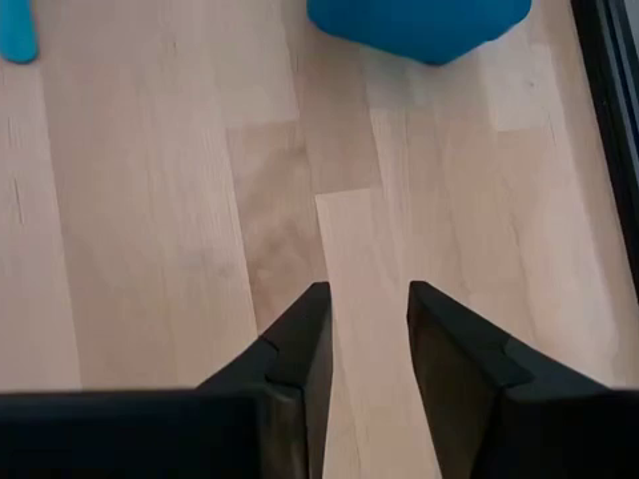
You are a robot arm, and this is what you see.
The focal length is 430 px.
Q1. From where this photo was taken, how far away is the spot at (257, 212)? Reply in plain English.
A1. I'd say 25.7 centimeters.

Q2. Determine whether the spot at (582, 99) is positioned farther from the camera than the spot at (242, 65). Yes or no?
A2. yes

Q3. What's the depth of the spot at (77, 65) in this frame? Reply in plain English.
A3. It's roughly 24.0 centimeters from the lens.

